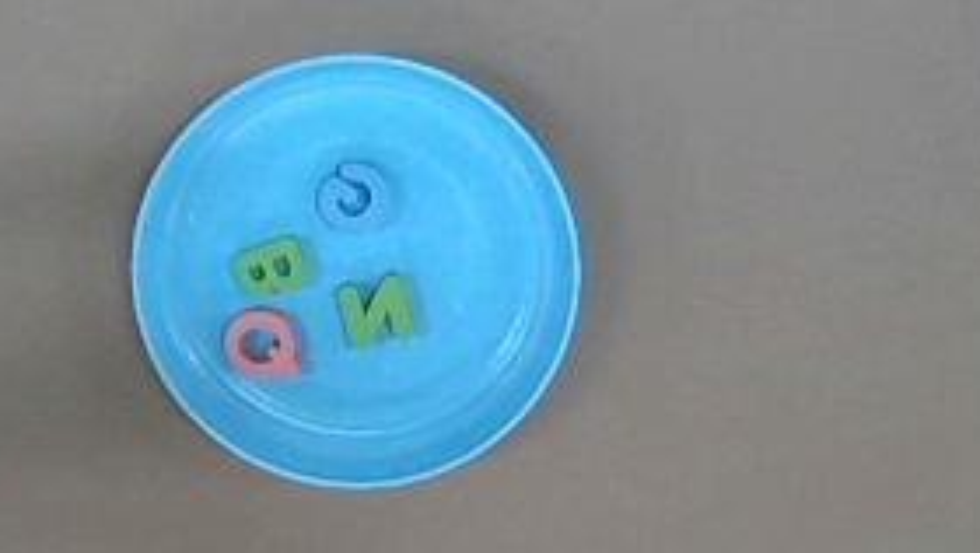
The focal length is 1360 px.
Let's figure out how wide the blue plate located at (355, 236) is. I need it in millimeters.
197 millimeters
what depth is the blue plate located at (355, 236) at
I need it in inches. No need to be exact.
24 inches
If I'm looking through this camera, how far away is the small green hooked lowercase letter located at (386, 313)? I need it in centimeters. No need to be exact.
62 centimeters
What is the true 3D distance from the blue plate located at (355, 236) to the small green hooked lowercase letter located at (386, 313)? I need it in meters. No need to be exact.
0.04 meters
